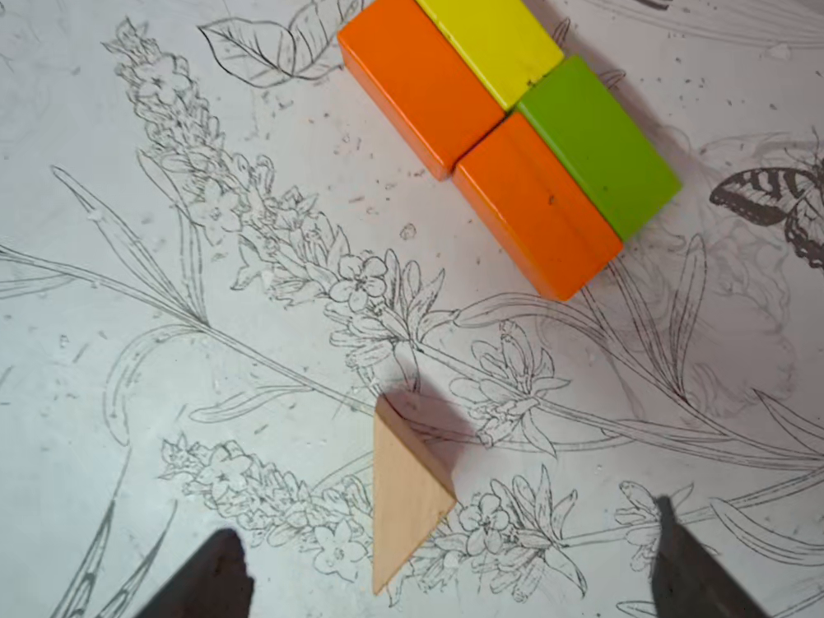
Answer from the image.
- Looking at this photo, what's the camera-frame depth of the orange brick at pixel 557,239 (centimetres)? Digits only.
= 19.7
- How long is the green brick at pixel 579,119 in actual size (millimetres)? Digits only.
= 61
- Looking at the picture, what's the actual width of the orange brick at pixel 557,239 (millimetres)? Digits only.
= 34
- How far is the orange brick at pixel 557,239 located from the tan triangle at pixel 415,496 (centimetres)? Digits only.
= 9.6
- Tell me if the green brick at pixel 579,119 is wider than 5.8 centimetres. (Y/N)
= N
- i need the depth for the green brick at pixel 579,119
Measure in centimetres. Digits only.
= 20.1
